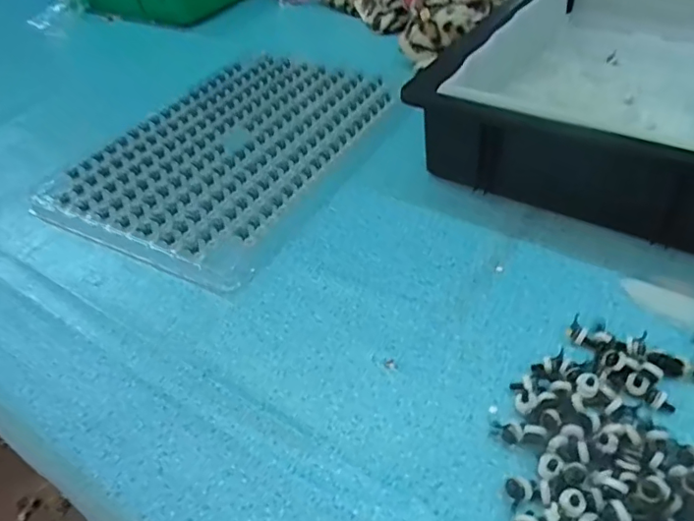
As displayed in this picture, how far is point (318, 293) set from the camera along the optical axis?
43.4 centimetres

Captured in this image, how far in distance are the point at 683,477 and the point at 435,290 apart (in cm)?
19.5

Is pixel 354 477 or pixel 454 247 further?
pixel 454 247

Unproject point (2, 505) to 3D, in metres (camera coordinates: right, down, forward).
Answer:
(-0.709, 0.505, 1.132)

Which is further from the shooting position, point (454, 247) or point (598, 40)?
point (598, 40)

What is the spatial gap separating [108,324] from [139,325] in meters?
0.025

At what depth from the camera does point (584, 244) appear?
1.477ft

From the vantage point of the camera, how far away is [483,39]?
53.9 cm

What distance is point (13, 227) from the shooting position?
533 mm

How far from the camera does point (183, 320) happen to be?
420mm

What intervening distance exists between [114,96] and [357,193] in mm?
726

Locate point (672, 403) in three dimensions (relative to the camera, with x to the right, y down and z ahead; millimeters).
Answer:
(201, 88, 340)

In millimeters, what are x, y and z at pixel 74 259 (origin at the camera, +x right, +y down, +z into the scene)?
(-242, -1, 487)

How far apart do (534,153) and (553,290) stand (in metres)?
0.114

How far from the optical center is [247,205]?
0.512 meters

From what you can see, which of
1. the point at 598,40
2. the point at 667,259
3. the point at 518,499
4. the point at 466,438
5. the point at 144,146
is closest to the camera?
the point at 518,499

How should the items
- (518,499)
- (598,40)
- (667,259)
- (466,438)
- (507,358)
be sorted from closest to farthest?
(518,499), (466,438), (507,358), (667,259), (598,40)

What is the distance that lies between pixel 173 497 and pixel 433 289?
0.229 meters

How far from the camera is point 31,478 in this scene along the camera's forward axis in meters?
1.167

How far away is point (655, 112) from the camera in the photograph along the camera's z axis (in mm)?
556

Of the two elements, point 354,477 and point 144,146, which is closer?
point 354,477

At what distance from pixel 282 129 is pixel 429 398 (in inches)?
14.56

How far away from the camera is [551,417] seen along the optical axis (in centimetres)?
32.9
